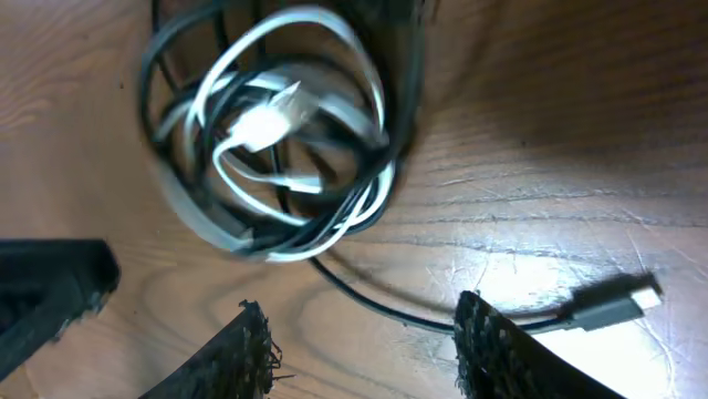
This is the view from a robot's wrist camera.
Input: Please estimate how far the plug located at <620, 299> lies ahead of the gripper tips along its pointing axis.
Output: 3.3 centimeters.
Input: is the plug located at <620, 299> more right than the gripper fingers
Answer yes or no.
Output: Yes.
